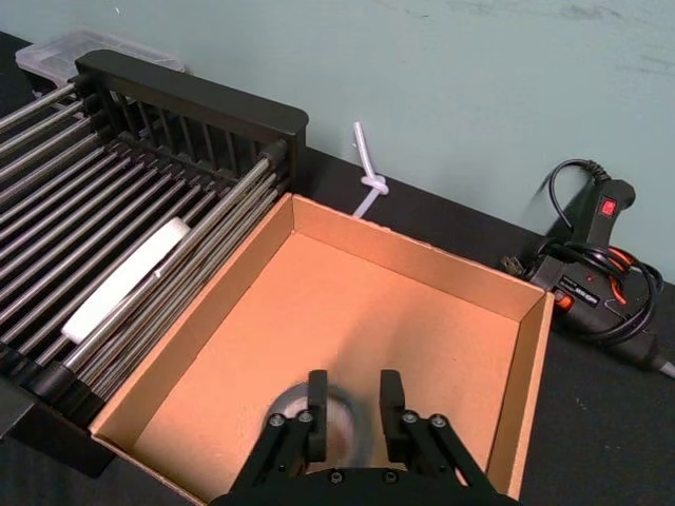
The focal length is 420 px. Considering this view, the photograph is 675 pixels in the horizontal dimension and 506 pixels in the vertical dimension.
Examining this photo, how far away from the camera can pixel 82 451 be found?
0.204 meters

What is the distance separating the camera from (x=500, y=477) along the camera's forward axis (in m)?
0.210

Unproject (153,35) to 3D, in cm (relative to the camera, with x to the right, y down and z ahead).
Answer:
(-20.0, -24.0, 44.0)

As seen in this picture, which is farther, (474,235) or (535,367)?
(474,235)

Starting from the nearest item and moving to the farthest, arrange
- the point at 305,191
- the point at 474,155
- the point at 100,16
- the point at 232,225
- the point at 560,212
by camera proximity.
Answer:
the point at 232,225, the point at 560,212, the point at 474,155, the point at 305,191, the point at 100,16

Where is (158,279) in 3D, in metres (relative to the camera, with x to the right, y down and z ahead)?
(-0.096, 0.011, 0.220)

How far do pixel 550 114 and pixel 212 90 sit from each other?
0.826 feet

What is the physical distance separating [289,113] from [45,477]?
0.269 metres

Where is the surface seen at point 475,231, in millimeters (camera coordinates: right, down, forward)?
(115, -24, 355)

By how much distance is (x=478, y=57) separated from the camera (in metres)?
0.294

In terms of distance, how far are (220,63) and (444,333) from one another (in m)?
0.342

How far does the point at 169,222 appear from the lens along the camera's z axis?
239 millimetres

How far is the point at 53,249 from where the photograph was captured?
0.311m

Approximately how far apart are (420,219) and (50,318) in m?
0.291

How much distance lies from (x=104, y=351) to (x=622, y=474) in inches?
11.46

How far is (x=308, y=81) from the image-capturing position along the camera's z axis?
380mm

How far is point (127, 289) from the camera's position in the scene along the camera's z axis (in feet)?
0.705

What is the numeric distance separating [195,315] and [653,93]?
0.317 m

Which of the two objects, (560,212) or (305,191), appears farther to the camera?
(305,191)

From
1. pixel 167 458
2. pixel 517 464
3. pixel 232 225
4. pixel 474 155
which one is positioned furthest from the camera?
pixel 474 155

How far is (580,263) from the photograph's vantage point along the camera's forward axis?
0.278m

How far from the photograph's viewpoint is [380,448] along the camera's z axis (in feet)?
0.782

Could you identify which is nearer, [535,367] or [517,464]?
[517,464]
